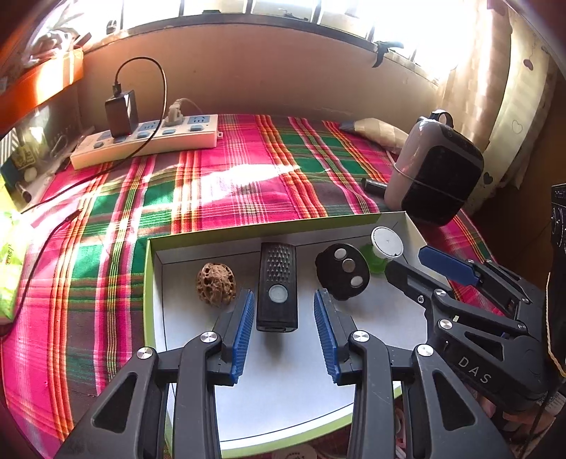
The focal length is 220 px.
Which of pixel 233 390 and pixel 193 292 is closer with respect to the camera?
pixel 233 390

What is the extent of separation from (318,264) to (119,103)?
0.33 metres

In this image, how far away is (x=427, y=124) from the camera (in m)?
0.17

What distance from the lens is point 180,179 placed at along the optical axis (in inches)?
8.88

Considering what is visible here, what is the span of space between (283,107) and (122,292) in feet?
1.54

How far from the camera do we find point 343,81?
1.287 ft

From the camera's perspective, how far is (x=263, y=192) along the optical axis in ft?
0.76

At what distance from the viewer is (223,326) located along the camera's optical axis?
8.6 cm

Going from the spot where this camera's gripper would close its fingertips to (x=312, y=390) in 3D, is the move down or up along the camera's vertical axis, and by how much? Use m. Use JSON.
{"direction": "down", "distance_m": 0.070}

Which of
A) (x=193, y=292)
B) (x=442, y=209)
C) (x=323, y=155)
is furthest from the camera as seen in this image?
(x=323, y=155)

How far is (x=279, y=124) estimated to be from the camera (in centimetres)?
36.6

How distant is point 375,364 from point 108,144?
38.1 centimetres

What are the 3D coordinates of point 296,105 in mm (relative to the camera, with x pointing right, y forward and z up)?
(30, 432, 309)

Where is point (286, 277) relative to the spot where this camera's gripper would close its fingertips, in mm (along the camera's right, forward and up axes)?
(3, 21, 8)

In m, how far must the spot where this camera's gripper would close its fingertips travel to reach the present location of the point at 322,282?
0.05

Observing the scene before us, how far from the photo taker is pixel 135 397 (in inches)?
1.65

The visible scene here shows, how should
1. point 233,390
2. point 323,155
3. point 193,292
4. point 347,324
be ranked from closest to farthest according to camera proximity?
point 347,324 → point 233,390 → point 193,292 → point 323,155

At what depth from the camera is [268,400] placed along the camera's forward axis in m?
0.12

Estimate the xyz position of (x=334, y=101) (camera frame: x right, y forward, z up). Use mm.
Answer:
(124, 434, 332)

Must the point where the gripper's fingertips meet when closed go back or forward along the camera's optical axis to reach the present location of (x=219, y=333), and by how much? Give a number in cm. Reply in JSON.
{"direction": "back", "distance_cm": 4.9}

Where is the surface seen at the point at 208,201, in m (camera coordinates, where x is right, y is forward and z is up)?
(-0.076, 0.214, 0.039)

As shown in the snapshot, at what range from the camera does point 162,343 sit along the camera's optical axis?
0.12 meters

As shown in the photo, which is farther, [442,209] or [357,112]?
[357,112]

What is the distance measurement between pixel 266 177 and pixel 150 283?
180mm

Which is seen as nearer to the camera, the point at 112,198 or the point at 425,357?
the point at 425,357

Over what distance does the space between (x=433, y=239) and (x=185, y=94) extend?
20.70 inches

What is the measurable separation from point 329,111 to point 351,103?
0.199 ft
